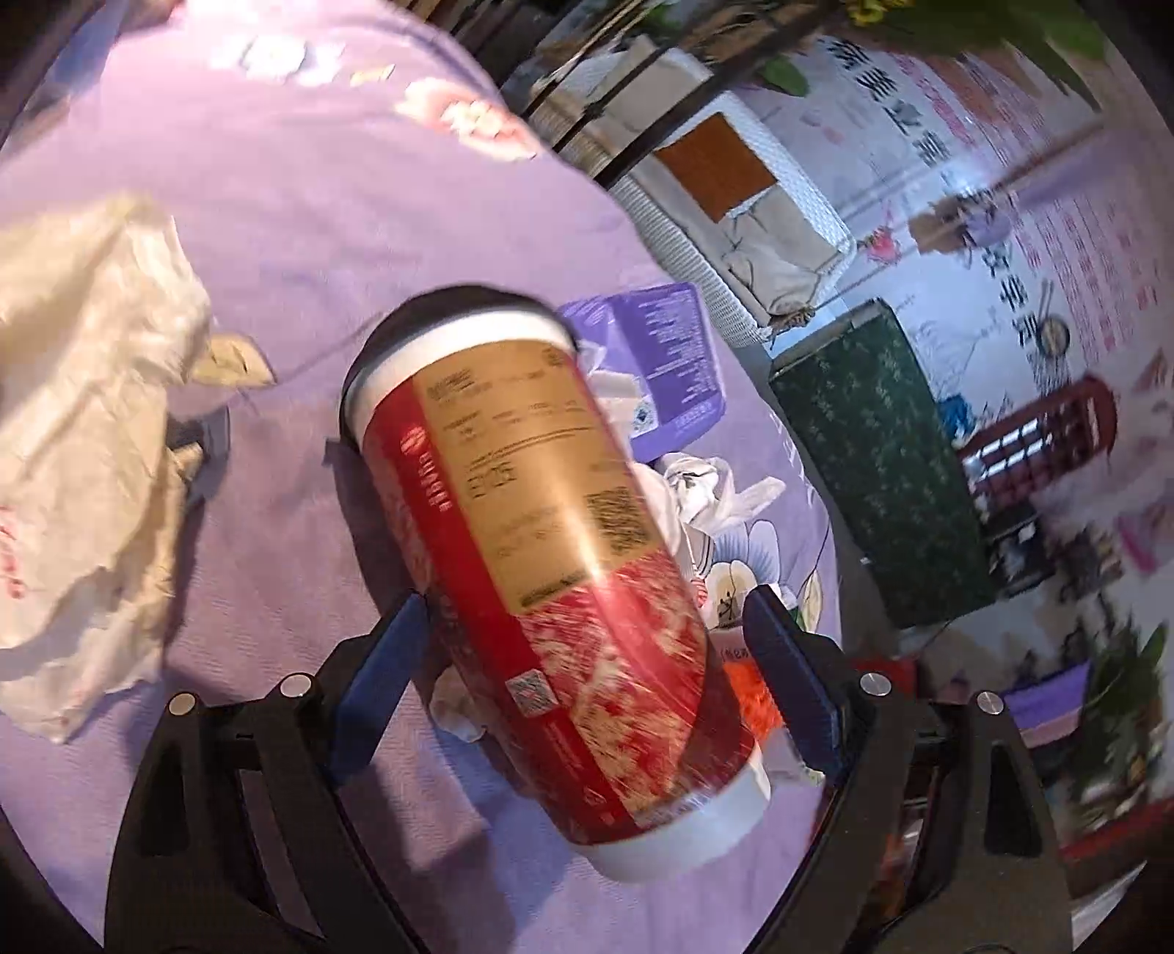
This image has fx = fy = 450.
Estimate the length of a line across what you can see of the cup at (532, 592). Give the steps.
Actual size ≈ 6.9 cm
Opposite edges: (444, 633), (666, 531)
Size in the image = √((666 - 444)² + (633 - 531)²) = 244 px
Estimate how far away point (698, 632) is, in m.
0.117
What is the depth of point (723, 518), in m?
0.269
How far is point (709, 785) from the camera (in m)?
0.095
